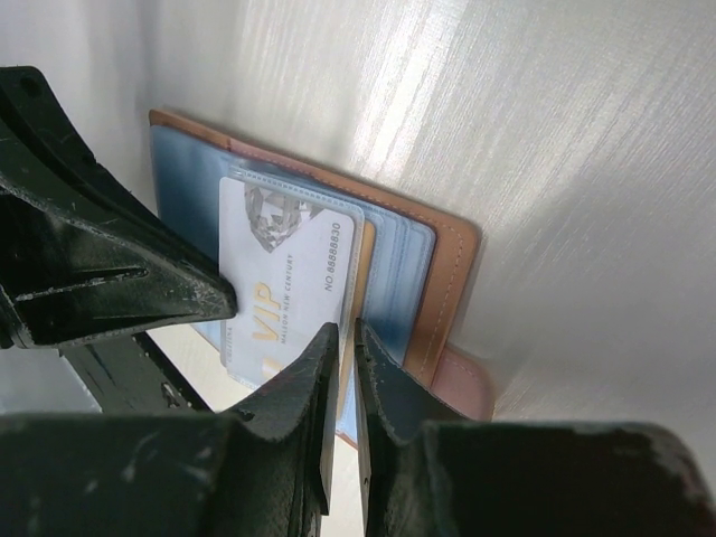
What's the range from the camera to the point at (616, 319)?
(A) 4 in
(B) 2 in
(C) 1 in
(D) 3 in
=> (A)
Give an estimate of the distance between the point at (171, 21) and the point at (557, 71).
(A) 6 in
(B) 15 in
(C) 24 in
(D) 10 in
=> (A)
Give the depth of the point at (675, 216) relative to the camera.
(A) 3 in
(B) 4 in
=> (B)
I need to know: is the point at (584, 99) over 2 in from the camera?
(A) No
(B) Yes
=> (B)
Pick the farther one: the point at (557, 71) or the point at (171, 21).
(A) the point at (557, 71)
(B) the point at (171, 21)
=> (B)
